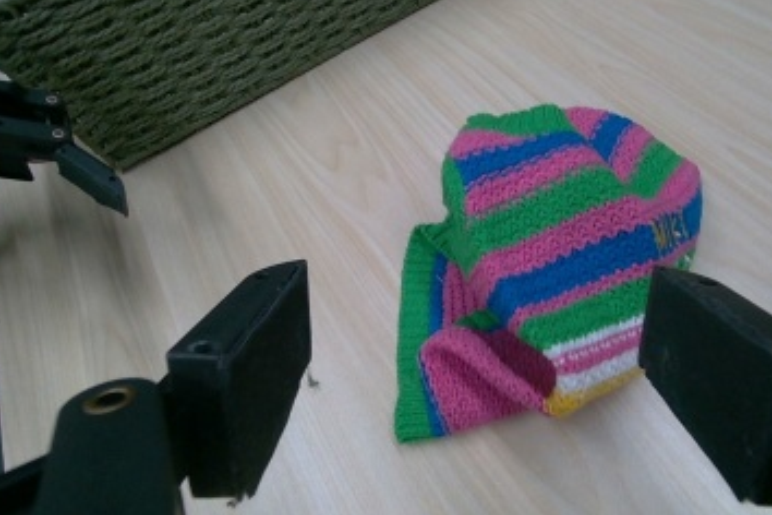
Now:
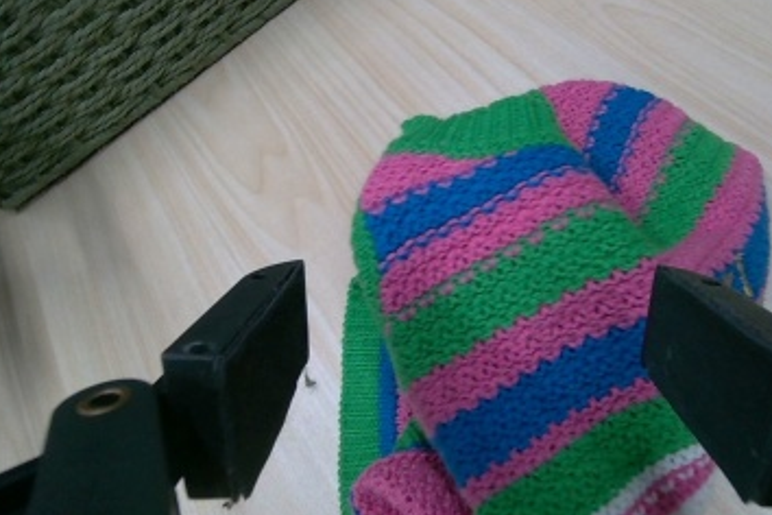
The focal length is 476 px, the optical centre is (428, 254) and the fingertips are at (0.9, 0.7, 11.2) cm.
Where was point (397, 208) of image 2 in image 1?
[476, 157]
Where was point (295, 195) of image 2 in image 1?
[364, 173]
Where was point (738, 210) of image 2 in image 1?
[682, 189]
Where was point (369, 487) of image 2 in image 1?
[435, 344]
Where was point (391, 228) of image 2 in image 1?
[472, 167]
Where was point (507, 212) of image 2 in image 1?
[543, 164]
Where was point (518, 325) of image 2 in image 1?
[550, 225]
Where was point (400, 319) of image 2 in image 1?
[476, 219]
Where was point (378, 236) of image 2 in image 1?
[464, 171]
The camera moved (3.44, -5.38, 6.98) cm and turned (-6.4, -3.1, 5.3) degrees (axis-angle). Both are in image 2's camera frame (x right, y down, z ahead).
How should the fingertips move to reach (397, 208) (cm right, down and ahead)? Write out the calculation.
In image 1: (476, 157)
Lens distortion: small
Without the rotation = (476, 157) rotated by (6.4, 3.1, -5.3) degrees = (492, 94)
Parallax in y = 94 − 208 = -114 px
Pixels from centre = 94 − 254 = -160 px
Depth = (focal length × move down − pixels from centre × move ahead) / parallax = (476 × (-5.38) − (-160) × 6.98) / (-114) = (-2560.88 − (-1116.8)) / (-114) = -1444.08 / (-114) = 12.7 cm
Right of the camera = (x − centre x) × depth / focal length = (397 − 428) × 12.7 / 476 = -0.8 cm
Down from the camera = (y − centre y) × depth / focal length = (208 − 254) × 12.7 / 476 = -1.2 cm
Offset = (right, down, depth) − fingertips = (-0.8, -1.2, 12.7) − (0.9, 0.7, 11.2) = (-1.7, -1.9, 1.5) cm
Between the fingers? no
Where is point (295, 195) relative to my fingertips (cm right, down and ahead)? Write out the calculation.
In image 1: (364, 173)
Lens distortion: small
Without the rotation = (364, 173) rotated by (6.4, 3.1, -5.3) degrees = (379, 123)
Parallax in x = 379 − 295 = 84 px
Pixels from centre = 379 − 428 = -49 px
Depth = (focal length × move right − pixels from centre × move ahead) / parallax = (476 × 3.44 − (-49) × 6.98) / 84 = (1637.44 − (-342.02)) / 84 = 1979.46 / 84 = 23.6 cm
Right of the camera = (x − centre x) × depth / focal length = (295 − 428) × 23.6 / 476 = -6.6 cm
Down from the camera = (y − centre y) × depth / focal length = (195 − 254) × 23.6 / 476 = -2.9 cm
Offset = (right, down, depth) − fingertips = (-6.6, -2.9, 23.6) − (0.9, 0.7, 11.2) = (-7.5, -3.6, 12.4) cm
Between the fingers? no
